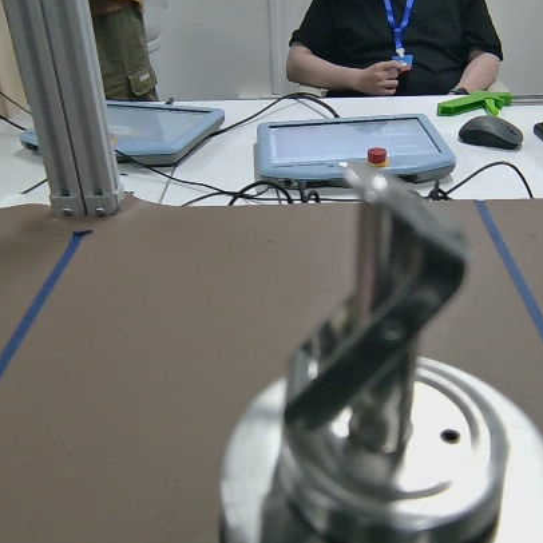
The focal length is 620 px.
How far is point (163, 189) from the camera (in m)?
0.916
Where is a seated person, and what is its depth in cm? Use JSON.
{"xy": [396, 11], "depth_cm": 171.9}
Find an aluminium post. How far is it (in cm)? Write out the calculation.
Location: (56, 78)
Edge pixels: (24, 85), (100, 67)
Span in pixels = sqrt((100 - 24)^2 + (85 - 67)^2) = 78 px
Physical span ≈ 6.7 cm
Distance from the camera = focal length * physical span / span in pixels = 620 * 6.7 / 78 = 53.3 cm
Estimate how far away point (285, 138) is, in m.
1.013
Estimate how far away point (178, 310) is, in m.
0.492
